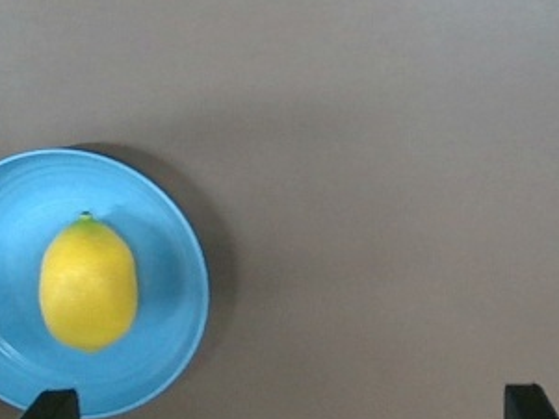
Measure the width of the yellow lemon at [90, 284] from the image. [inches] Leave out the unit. 2.7
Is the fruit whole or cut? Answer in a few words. It looks whole.
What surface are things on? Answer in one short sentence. Things are on a plain grey surface.
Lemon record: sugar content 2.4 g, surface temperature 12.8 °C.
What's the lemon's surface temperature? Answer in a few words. 12.8 °C
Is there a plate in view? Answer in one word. Yes
